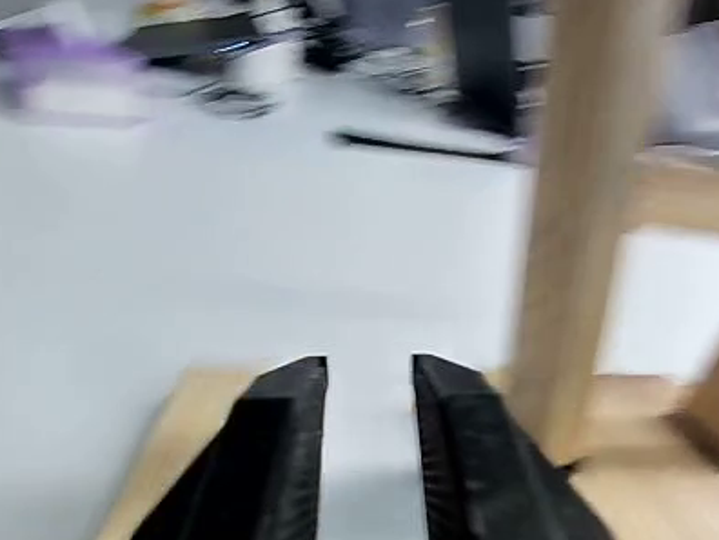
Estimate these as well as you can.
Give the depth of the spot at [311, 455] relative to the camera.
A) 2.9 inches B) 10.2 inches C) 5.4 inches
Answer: A) 2.9 inches
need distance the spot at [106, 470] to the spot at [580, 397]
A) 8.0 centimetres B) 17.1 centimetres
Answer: B) 17.1 centimetres
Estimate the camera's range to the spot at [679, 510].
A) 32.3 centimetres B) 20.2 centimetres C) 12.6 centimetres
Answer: B) 20.2 centimetres
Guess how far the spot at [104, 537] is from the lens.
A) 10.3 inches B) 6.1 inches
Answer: B) 6.1 inches
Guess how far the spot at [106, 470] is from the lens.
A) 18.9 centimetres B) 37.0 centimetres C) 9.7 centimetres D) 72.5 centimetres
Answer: A) 18.9 centimetres
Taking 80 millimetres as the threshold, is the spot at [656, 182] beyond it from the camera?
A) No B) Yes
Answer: B) Yes
